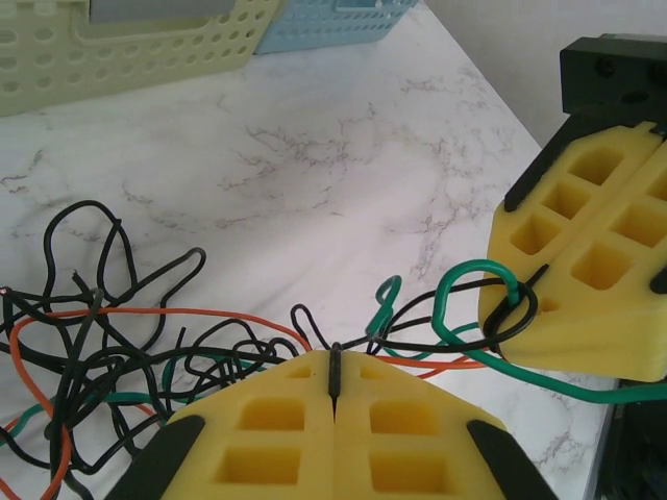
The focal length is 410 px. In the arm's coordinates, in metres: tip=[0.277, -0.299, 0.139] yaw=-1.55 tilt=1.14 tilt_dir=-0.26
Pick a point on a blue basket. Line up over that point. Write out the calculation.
Blue basket: at (309, 23)
Where the gripper would land: (197, 434)
Offset right in the picture ~ 0.022 m
Offset up in the picture ~ 0.296 m
Picture right, in the arm's axes = (cos(yaw), sin(yaw)) = (cos(-1.55), sin(-1.55)) = (0.021, -1.000)
Picture up, in the arm's axes = (-sin(yaw), cos(yaw)) = (1.000, 0.021)
Move = offset right * picture right + offset up * picture up = 0.022 * (0.021, -1.000) + 0.296 * (1.000, 0.021) = (0.296, -0.016) m
New position = tip + move = (0.277, -0.299) + (0.296, -0.016) = (0.573, -0.315) m
Distance to move = sqrt(0.296**2 + (-0.016)**2) = 0.296 m
Already lined up (within 0.02 m)? 0.296 >= 0.02, so no
